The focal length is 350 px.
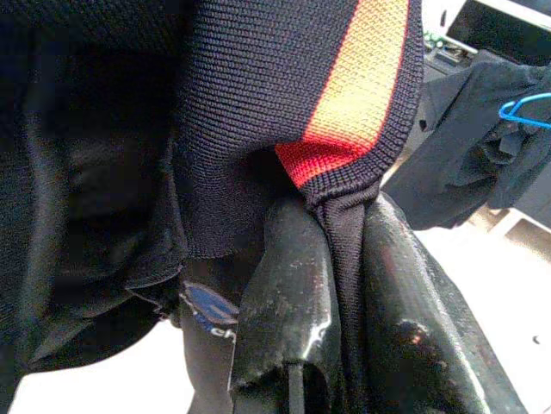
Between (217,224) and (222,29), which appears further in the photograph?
(217,224)

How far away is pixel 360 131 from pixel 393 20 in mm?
24

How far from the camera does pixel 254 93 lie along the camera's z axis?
0.212 ft

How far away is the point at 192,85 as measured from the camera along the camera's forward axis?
68mm

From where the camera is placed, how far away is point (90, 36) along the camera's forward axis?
0.212 ft

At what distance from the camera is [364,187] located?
0.072 m

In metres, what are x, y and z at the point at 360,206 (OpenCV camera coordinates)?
(0.018, 0.001, 0.071)

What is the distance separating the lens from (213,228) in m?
0.097

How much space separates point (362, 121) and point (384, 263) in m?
0.028

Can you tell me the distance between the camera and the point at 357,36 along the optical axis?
67 millimetres

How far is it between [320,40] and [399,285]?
4.7 centimetres

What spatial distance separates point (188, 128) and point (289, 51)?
0.086ft

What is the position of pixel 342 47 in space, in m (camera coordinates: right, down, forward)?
(0.013, -0.030, 0.067)

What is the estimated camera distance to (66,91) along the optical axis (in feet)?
0.291

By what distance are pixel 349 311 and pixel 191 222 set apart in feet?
0.172

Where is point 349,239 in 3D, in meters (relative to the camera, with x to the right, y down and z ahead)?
(0.014, 0.007, 0.068)

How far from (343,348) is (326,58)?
55mm

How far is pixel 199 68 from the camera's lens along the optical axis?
0.217 feet

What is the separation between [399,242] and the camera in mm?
64
